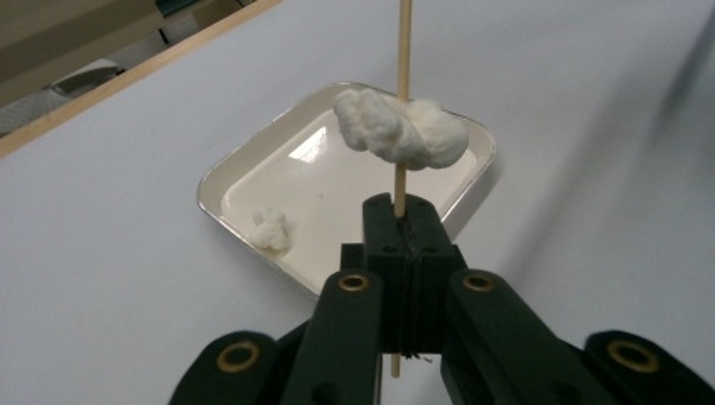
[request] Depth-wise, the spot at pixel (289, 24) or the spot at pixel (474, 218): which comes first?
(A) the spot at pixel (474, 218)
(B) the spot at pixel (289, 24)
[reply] A
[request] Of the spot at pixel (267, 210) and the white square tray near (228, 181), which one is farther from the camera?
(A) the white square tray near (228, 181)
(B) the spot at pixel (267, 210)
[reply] A
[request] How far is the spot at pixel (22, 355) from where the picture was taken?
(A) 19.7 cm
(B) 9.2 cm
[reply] A
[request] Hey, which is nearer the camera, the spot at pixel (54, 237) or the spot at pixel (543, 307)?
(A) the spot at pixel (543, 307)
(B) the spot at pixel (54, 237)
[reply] A
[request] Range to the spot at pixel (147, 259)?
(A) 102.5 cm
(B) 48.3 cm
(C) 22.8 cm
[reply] C
